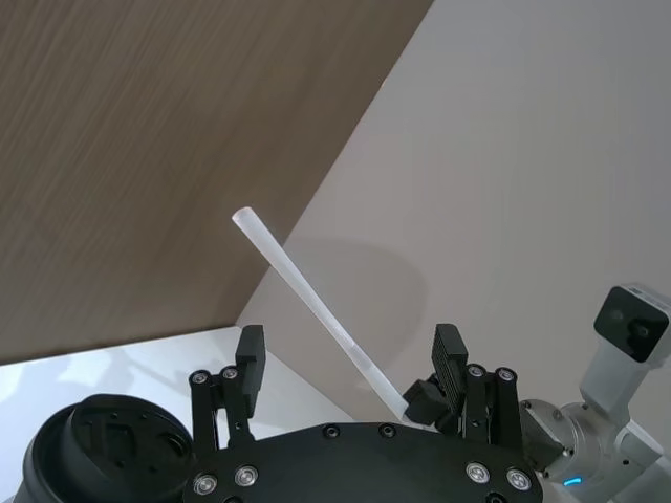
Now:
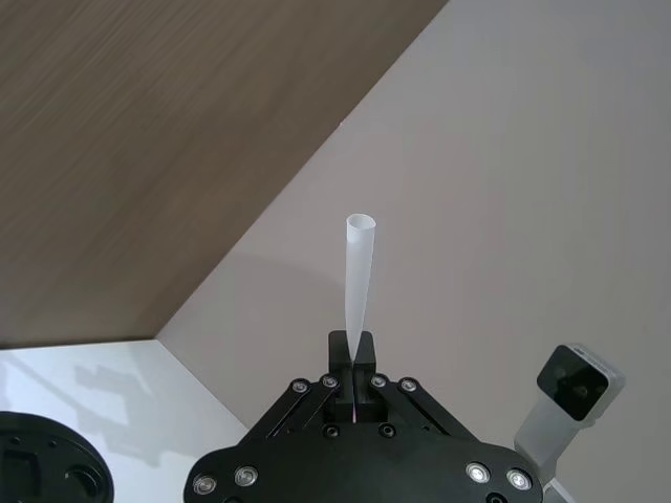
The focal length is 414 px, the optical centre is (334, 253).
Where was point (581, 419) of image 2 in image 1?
[644, 361]
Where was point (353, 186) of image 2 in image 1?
[399, 153]
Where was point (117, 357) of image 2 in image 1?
[204, 344]
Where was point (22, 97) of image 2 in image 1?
[81, 133]
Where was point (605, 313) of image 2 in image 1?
out of view
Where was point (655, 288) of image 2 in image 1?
out of view
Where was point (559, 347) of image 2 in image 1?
[614, 289]
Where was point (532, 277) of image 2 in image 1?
[602, 218]
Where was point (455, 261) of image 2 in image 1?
[514, 213]
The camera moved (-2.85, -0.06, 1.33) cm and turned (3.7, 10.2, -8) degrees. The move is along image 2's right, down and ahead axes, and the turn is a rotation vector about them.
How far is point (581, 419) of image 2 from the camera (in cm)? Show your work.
Same point in image 1: (644, 361)
Lens distortion: small
Without the rotation = (644, 361) rotated by (-3.7, -10.2, 8) degrees = (529, 411)
Parallax in x = 529 - 581 = -52 px
Pixels from centre = 529 - 334 = 195 px
Depth = (focal length * move right - pixels from centre * move ahead) / parallax = (414 * (-2.85) - 195 * 1.33) / (-52) = (-1179.9 - 259.35) / (-52) = -1439.25 / (-52) = 27.7 cm
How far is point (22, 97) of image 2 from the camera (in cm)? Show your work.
Same point in image 1: (81, 133)
Lens distortion: small
Without the rotation = (81, 133) rotated by (-3.7, -10.2, 8) degrees = (-6, 104)
Parallax in x = -6 - 22 = -28 px
Pixels from centre = -6 - 334 = -340 px
Depth = (focal length * move right - pixels from centre * move ahead) / parallax = (414 * (-2.85) - (-340) * 1.33) / (-28) = (-1179.9 - (-452.2)) / (-28) = -727.7 / (-28) = 26.0 cm
